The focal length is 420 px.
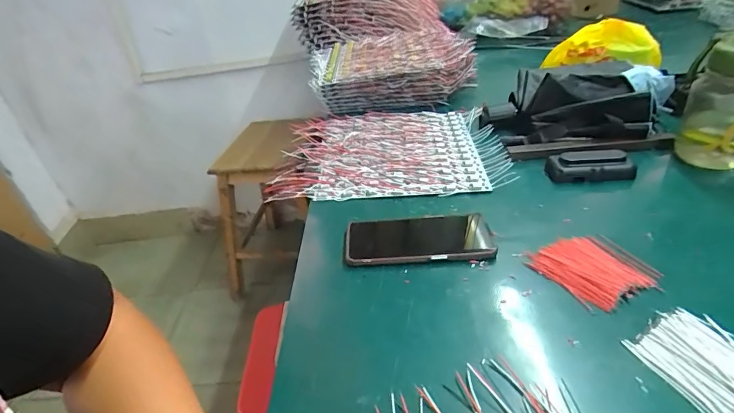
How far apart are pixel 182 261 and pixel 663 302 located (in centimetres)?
178.0

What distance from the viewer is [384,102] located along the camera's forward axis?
838 millimetres

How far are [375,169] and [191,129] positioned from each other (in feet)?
4.096

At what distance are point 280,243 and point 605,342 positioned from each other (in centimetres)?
148.4

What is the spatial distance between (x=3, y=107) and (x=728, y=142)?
6.751 ft

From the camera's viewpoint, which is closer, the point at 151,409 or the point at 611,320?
the point at 151,409

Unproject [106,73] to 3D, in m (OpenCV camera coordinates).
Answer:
(-0.919, -0.469, 1.486)

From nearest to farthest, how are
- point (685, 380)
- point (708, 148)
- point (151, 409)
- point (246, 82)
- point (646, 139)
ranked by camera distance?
point (151, 409)
point (685, 380)
point (708, 148)
point (646, 139)
point (246, 82)

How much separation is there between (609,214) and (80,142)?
1.852 m

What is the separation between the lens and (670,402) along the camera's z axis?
304 millimetres

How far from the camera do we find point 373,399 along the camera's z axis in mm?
326

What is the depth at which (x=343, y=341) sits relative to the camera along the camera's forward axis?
388mm

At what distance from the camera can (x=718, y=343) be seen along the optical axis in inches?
13.01

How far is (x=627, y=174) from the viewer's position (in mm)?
540

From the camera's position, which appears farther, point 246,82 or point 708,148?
point 246,82

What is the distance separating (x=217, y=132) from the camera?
5.335ft

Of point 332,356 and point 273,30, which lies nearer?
point 332,356

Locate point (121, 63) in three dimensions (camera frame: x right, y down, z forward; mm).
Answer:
(-847, -496, 1456)

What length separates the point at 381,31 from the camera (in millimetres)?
1111

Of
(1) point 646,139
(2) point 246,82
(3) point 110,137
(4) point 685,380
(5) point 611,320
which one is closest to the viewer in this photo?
(4) point 685,380

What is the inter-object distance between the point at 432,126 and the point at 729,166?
0.408 m

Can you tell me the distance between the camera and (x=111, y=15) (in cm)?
137.3

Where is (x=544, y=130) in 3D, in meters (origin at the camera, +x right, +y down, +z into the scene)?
(0.270, -0.116, 0.639)
